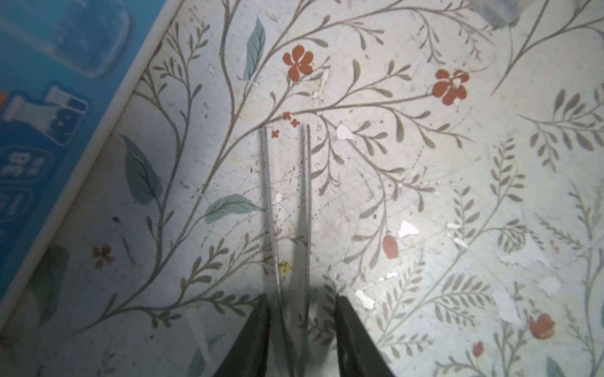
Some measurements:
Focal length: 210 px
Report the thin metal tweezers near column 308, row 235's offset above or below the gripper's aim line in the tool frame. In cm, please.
up 2.4 cm

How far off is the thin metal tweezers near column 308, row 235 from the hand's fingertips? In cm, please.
3.1 cm

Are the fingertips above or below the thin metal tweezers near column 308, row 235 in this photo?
below

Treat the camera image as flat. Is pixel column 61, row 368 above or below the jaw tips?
below

